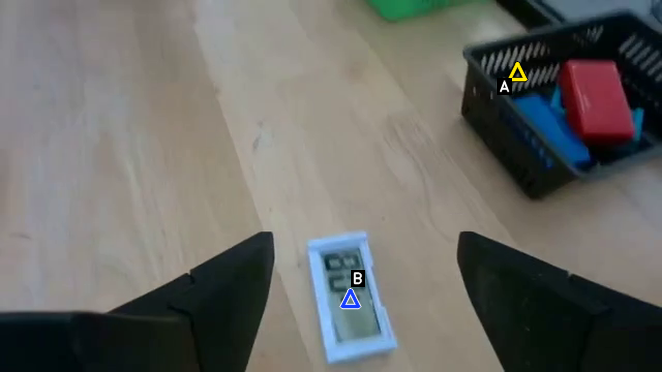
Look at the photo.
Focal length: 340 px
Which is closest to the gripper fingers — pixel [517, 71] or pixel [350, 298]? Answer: pixel [350, 298]
